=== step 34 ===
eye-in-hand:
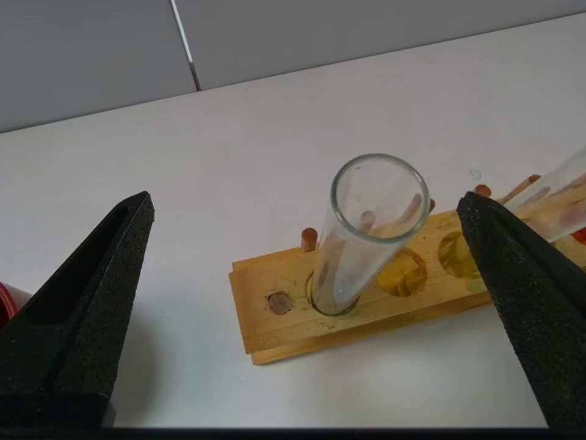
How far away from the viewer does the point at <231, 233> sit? Approximately 27.8cm.
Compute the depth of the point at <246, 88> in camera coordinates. Approximately 33.1cm.
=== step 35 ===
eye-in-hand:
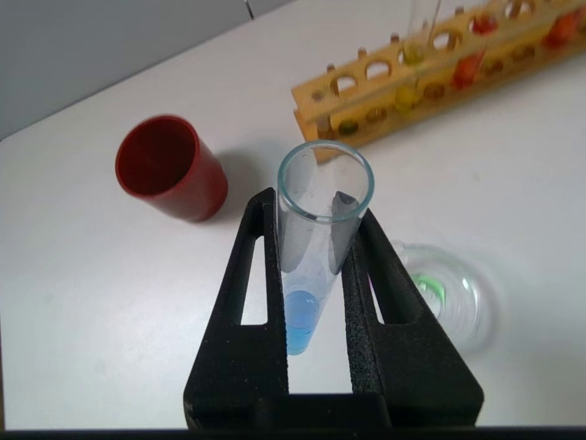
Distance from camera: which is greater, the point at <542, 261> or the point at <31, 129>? The point at <31, 129>.
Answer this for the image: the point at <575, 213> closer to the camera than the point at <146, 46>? Yep.
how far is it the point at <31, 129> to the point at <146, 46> Approximately 20.2cm.
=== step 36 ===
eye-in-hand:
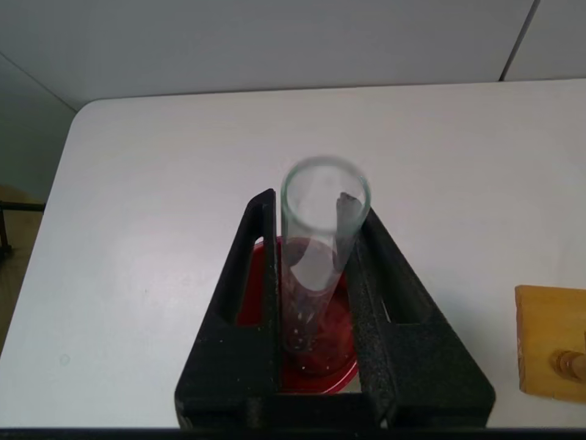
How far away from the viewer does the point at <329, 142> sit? Approximately 32.6cm.
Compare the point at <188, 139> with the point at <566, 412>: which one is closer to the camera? The point at <566, 412>.
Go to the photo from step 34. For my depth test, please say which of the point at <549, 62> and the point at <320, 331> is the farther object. The point at <549, 62>.
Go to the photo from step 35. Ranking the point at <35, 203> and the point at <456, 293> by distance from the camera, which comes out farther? The point at <35, 203>.
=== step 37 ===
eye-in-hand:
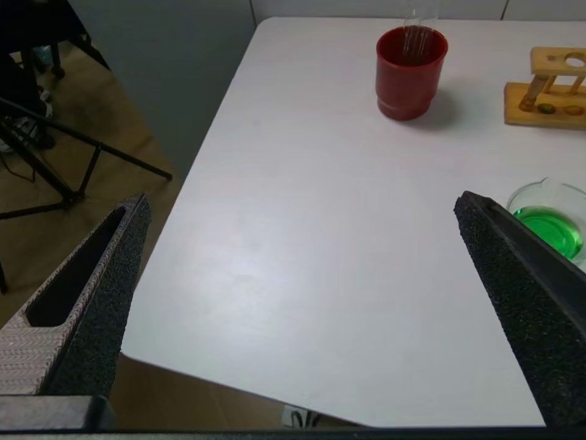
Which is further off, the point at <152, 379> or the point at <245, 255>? The point at <152, 379>.
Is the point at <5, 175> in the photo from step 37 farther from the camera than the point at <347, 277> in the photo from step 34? Yep.
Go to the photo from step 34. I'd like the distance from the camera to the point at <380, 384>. Approximately 23.8cm.
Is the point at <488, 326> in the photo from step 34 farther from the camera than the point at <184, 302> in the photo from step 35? Nope.
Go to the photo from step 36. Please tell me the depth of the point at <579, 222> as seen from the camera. Approximately 27.0cm.
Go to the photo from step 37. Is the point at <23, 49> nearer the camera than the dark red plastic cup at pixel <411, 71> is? Nope.
